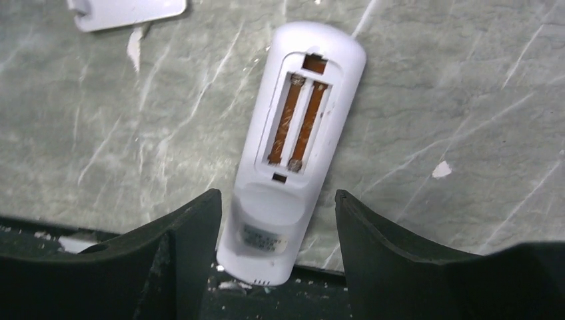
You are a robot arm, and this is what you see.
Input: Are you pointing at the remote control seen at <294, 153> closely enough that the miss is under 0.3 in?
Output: no
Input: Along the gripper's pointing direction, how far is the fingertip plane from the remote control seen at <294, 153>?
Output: ~0.6 in
